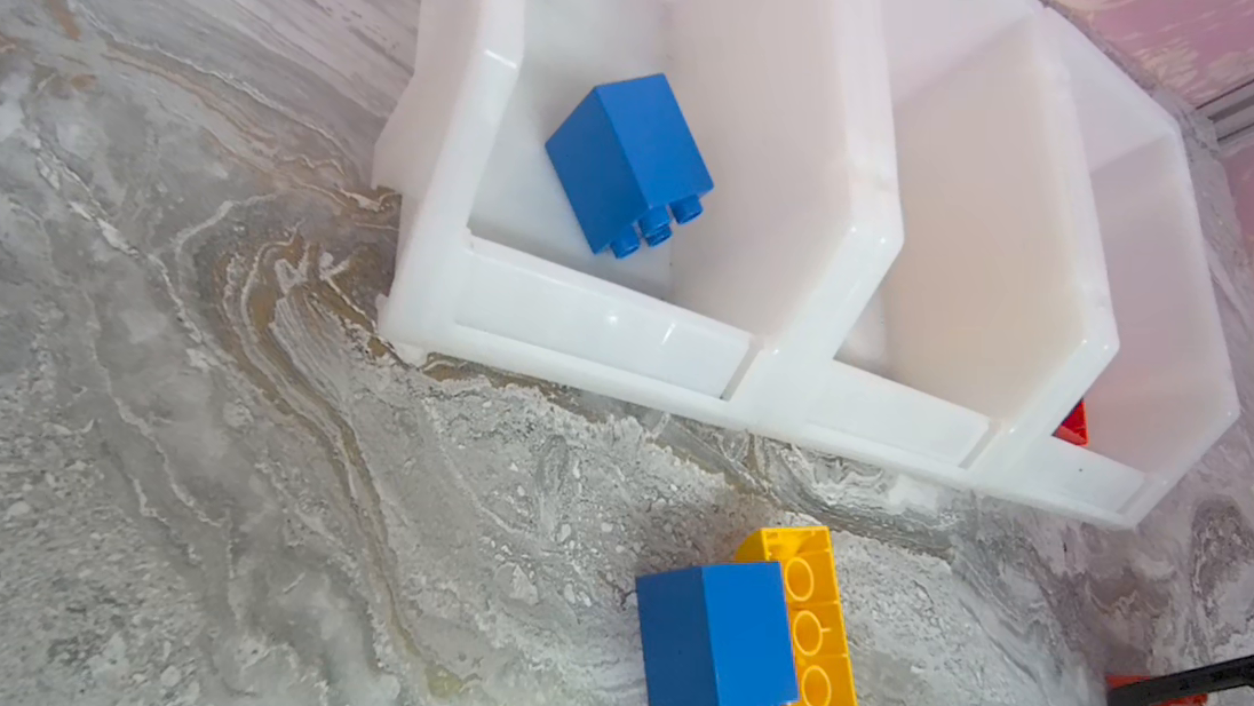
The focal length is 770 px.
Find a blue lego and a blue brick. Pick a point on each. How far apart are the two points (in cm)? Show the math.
Blue lego: pixel (624, 149), depth ≈ 23.1 cm
Blue brick: pixel (708, 612), depth ≈ 21.5 cm
Offset in the image plane ≈ 12.9 cm
Depth offset = 23.1 - 21.5 = 1.6 cm
Total distance = √(offset in the image plane² + depth offset²) = √(12.9² + 1.6²) = 13.0 cm
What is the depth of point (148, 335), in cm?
18.2
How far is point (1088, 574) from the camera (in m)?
0.39
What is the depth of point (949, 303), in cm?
31.7
